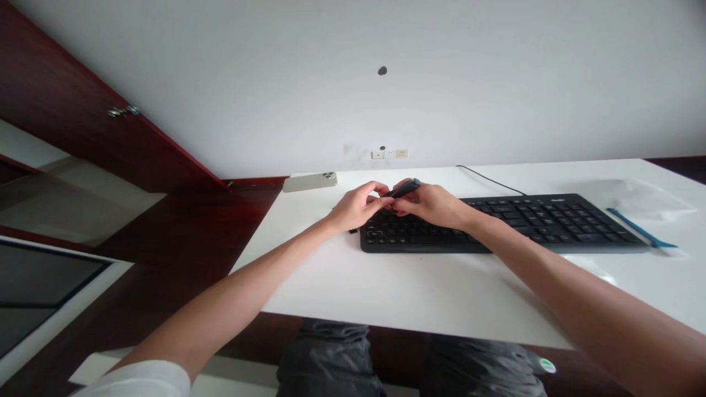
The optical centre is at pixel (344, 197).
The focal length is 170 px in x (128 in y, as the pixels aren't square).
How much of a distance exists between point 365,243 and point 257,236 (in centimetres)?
24.3

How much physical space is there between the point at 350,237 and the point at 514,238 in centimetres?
24.0

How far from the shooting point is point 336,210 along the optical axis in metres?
0.30

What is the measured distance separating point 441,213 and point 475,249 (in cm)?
12.2

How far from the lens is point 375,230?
1.117ft

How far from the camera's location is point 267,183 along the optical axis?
6.476 feet

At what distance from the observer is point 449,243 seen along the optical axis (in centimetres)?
29.9

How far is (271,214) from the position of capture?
43.1 centimetres

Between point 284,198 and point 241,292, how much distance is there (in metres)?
0.29

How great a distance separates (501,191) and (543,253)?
0.24 m

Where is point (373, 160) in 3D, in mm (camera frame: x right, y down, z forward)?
(238, -397, 1383)

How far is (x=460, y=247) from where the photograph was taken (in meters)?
0.29

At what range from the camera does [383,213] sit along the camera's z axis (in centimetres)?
36.3

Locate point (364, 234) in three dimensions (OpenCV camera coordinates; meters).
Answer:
(0.041, 0.095, 0.339)

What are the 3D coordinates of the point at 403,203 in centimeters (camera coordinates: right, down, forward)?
(9.8, 1.3, 28.1)

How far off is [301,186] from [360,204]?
269 mm

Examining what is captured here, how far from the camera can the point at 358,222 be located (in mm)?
292

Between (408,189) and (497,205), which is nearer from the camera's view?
(408,189)

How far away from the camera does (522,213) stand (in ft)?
1.03
